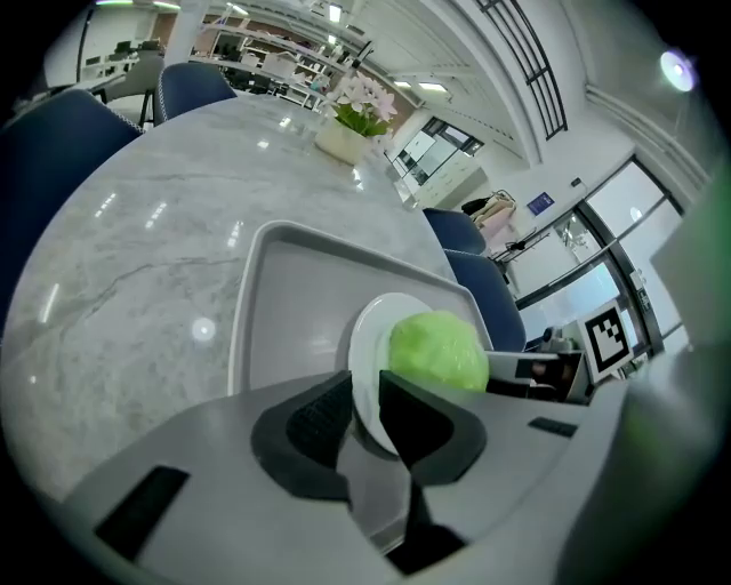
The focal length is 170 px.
> Give the 3D distance separating the spot at pixel (410, 247) and the spot at pixel (306, 229).
23.9 centimeters.
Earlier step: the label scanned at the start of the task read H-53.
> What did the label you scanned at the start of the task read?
The label read H-53.
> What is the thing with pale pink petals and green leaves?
A potted plant with flowers
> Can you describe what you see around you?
I'm looking over a marbled table with a grey tray on it, and a white plate in the tray with a rounded light green item near my gripper. Dark blue chairs stand around the table, and a pot of pink flowers sits toward the far side. Behind that is a bright indoor space with shelves, ceiling lights and glass doors.
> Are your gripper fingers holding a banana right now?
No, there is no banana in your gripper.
> Estimate the distance that separates the spot at pixel (274, 264) and the plate at (371, 343).
10.4 centimeters.
> From this vantage point, how far off is the spot at pixel (288, 326)?
11.5 centimeters.
> Is the gap between the camera and the plate at (371, 343) smaller than 32 centimeters?
Yes.
